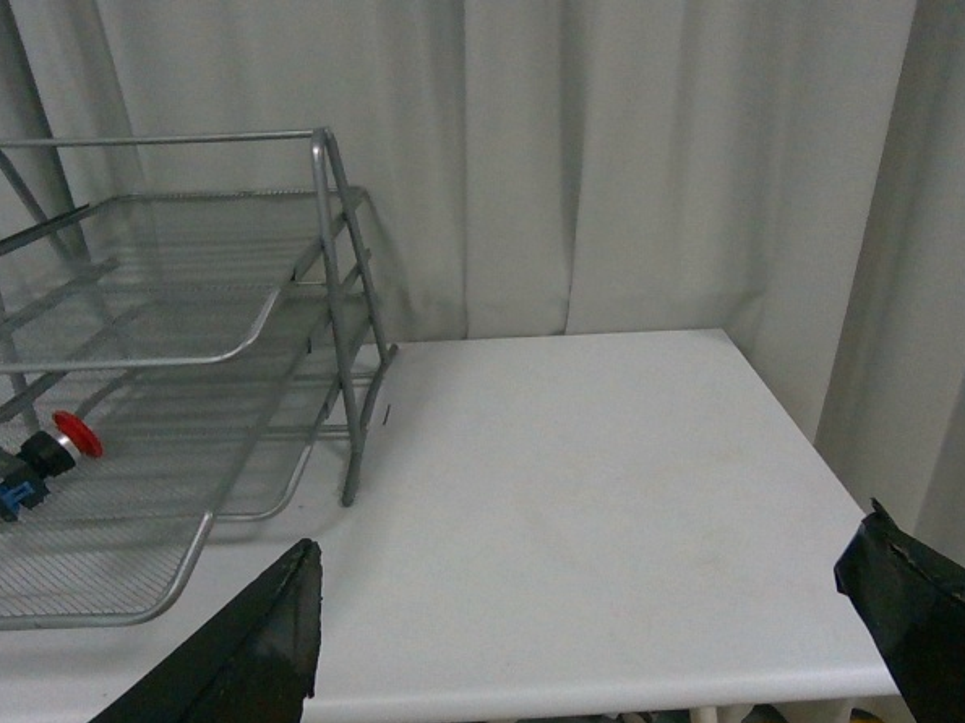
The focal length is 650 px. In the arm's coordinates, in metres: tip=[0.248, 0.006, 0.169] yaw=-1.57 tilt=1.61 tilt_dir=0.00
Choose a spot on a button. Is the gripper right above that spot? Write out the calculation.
Button: pixel (38, 457)
Spot straight below the gripper: below the image
Offset right in the image ≈ -0.298 m
Offset up in the image ≈ 0.250 m
Image right, in the arm's axes = (cos(yaw), sin(yaw)) = (cos(-1.57), sin(-1.57)) = (0.001, -1.000)
Image up, in the arm's axes = (-sin(yaw), cos(yaw)) = (1.000, 0.001)
Move = offset right × image right + offset up × image up = -0.298 × (0.001, -1.000) + 0.250 × (1.000, 0.001) = (0.250, 0.298) m
Goal = tip + move = (0.248, 0.006) + (0.250, 0.298) = (0.498, 0.304) m
Length of the move = √(0.250² + 0.298²) = 0.389 m
Lined up (within 0.02 m)? 0.389 ≥ 0.02, so no
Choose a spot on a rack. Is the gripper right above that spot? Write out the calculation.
Rack: pixel (338, 310)
Spot straight below the gripper: below the image
Offset right in the image ≈ -0.142 m
Offset up in the image ≈ 0.398 m
Image right, in the arm's axes = (cos(yaw), sin(yaw)) = (cos(-1.57), sin(-1.57)) = (0.001, -1.000)
Image up, in the arm's axes = (-sin(yaw), cos(yaw)) = (1.000, 0.001)
Move = offset right × image right + offset up × image up = -0.142 × (0.001, -1.000) + 0.398 × (1.000, 0.001) = (0.398, 0.142) m
Goal = tip + move = (0.248, 0.006) + (0.398, 0.142) = (0.646, 0.148) m
Length of the move = √(0.398² + 0.142²) = 0.423 m
Lined up (within 0.02 m)? 0.423 ≥ 0.02, so no
